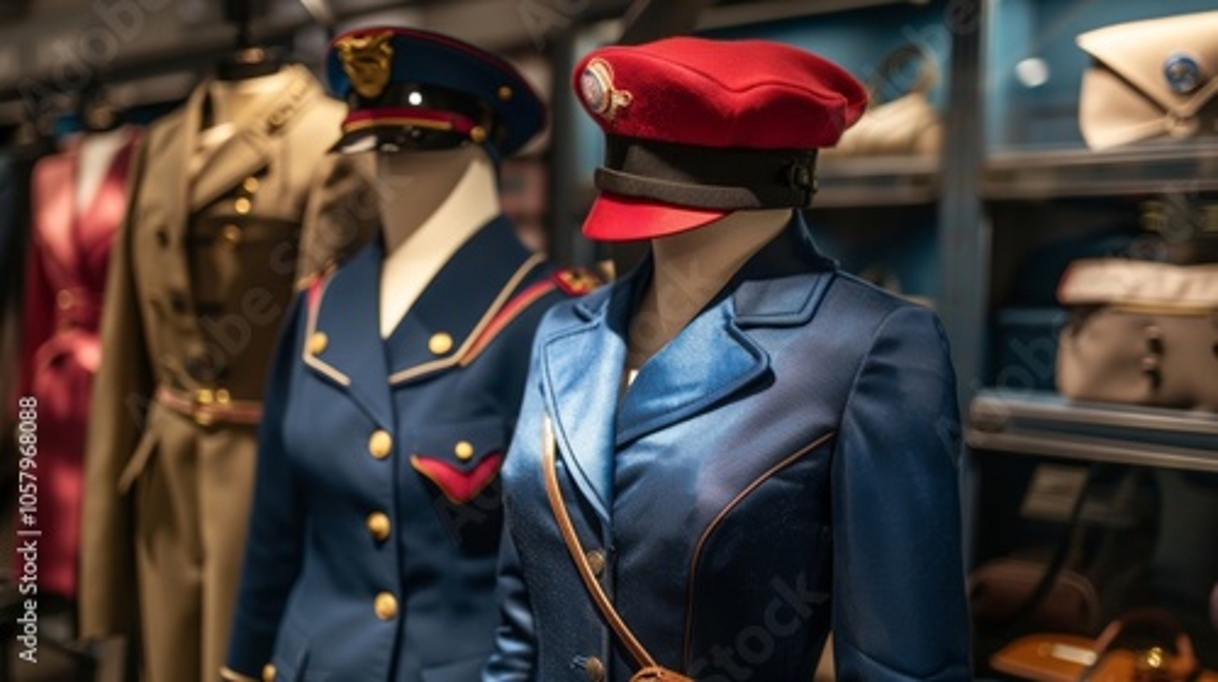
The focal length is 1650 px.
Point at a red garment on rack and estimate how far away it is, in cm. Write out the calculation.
Pixel: (66, 344)
Edges: (47, 593), (81, 140)
Span in the image = sqrt((81 - 47)**2 + (593 - 140)**2) = 454 px
Physical span ~ 67.4 cm
Distance from the camera = focal length * physical span / span in the image = 1650 * 67.4 / 454 = 245.0 cm
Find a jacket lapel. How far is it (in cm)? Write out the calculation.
Pixel: (678, 364)
Edges: (556, 432), (822, 256)
Span in the image = sqrt((822 - 556)**2 + (432 - 256)**2) = 319 px
Physical span ~ 29.5 cm
Distance from the camera = focal length * physical span / span in the image = 1650 * 29.5 / 319 = 152.6 cm
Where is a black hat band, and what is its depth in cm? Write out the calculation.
Pixel: (707, 174)
Edges: (598, 169), (814, 181)
Span in the image = sqrt((814 - 598)**2 + (181 - 169)**2) = 216 px
Physical span ~ 19.9 cm
Distance from the camera = focal length * physical span / span in the image = 1650 * 19.9 / 216 = 152.0 cm
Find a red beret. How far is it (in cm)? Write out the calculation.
Pixel: (707, 130)
Edges: (607, 152), (865, 93)
Span in the image = sqrt((865 - 607)**2 + (152 - 93)**2) = 265 px
Physical span ~ 24.2 cm
Distance from the camera = focal length * physical span / span in the image = 1650 * 24.2 / 265 = 150.7 cm
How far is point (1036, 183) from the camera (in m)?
2.051
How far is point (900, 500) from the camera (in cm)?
144.4
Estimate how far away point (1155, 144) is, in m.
1.938
